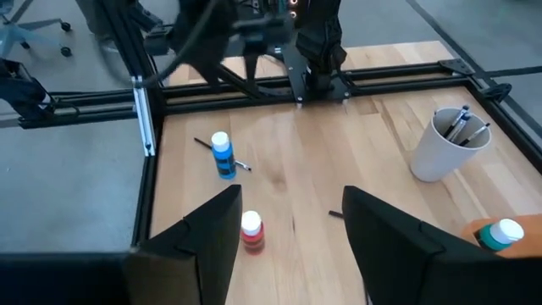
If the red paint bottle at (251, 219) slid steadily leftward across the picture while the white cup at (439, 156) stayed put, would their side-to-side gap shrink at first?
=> No.
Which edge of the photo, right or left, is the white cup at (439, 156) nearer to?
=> Right.
